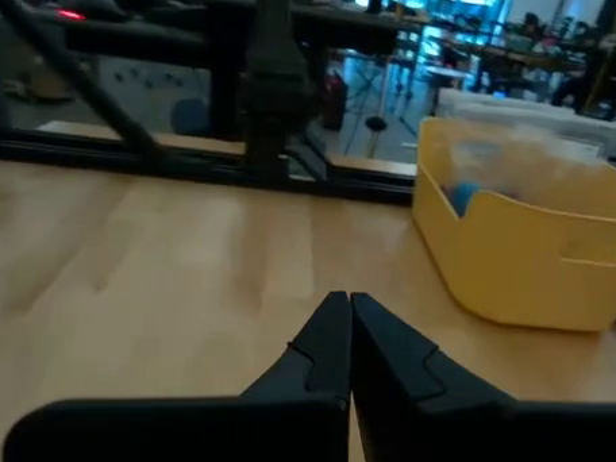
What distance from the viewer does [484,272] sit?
0.363m

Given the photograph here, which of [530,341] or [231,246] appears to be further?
[231,246]

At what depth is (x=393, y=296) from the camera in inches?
15.78

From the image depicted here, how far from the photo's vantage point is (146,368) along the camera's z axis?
290 millimetres

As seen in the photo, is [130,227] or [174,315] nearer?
[174,315]

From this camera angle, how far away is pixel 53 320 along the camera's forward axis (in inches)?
12.49

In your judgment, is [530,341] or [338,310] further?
[530,341]

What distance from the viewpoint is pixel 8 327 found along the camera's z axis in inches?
12.00

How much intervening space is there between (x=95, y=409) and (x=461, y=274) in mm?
384

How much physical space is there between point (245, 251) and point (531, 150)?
1.204ft

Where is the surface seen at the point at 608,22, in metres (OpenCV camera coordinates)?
(2.385, -1.656, 3.455)

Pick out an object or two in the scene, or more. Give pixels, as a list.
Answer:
- bandage (465, 196)

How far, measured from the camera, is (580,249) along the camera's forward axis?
330 mm

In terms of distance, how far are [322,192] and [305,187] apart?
0.022m

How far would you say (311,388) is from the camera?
6.0cm

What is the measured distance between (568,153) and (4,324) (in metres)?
0.566

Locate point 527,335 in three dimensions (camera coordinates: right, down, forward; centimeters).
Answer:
(18.8, 9.0, 37.3)

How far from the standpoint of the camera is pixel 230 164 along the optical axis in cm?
59.2
